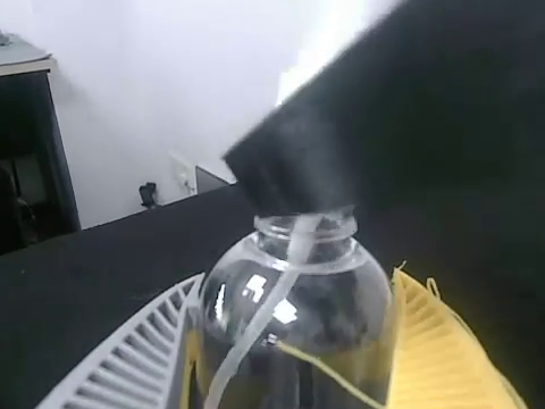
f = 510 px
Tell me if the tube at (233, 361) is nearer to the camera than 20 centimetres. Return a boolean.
True
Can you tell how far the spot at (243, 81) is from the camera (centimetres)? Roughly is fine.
~111 centimetres
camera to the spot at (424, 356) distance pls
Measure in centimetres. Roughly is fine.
~9 centimetres
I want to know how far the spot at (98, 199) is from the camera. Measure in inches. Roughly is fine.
~65 inches
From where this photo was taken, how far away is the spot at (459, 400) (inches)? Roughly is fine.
~3 inches
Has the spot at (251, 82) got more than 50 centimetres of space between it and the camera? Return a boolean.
True
